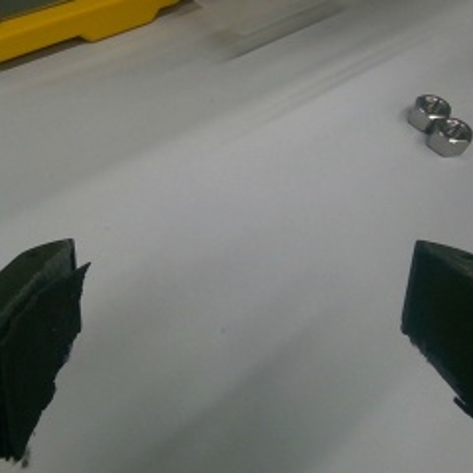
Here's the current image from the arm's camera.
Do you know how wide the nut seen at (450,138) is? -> 2.2cm.
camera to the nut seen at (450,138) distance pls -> 25.1cm.
